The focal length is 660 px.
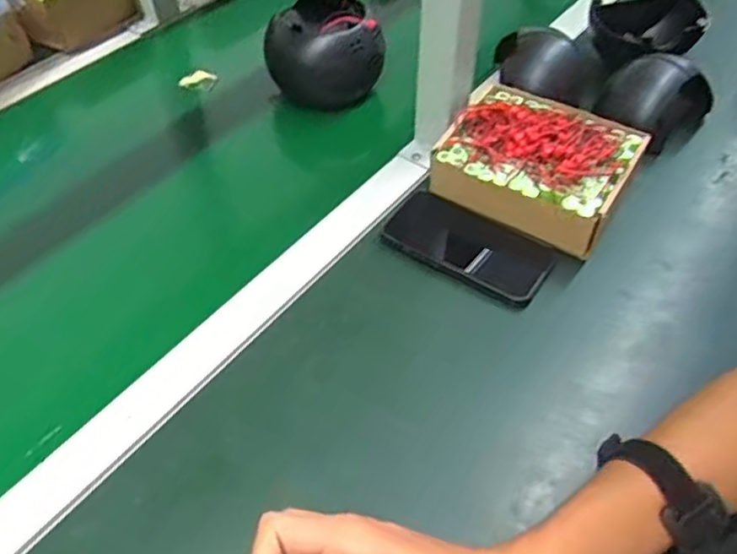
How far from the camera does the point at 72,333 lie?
3.118 ft

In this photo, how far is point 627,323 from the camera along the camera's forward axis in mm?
547

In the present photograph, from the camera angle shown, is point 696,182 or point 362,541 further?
point 696,182

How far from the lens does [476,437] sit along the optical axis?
48.8 cm

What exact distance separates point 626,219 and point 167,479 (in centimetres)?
45.5

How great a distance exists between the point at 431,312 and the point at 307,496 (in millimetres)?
182

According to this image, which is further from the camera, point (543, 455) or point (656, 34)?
point (656, 34)

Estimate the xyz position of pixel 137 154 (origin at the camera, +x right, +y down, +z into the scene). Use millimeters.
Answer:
(-320, -169, 909)

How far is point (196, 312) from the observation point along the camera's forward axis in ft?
3.29

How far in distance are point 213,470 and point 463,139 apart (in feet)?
1.20

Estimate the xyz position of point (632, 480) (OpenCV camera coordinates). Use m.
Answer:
(0.149, 0.115, 0.369)

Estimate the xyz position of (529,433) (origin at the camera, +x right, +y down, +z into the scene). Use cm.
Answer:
(11.9, 11.6, 48.6)

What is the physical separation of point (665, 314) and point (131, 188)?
697mm

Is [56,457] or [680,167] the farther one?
[680,167]

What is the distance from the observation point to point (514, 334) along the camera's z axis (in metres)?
0.54

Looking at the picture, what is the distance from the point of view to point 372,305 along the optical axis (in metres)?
0.55

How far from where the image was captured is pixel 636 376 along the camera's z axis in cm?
51.5

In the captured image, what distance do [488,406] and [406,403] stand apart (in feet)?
0.21

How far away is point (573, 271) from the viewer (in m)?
0.58

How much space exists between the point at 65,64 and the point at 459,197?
551 mm

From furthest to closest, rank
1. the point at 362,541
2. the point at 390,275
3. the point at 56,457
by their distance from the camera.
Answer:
the point at 390,275
the point at 56,457
the point at 362,541

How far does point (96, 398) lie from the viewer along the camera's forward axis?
0.98 m

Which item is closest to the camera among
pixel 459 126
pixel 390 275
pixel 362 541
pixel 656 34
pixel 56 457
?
pixel 362 541
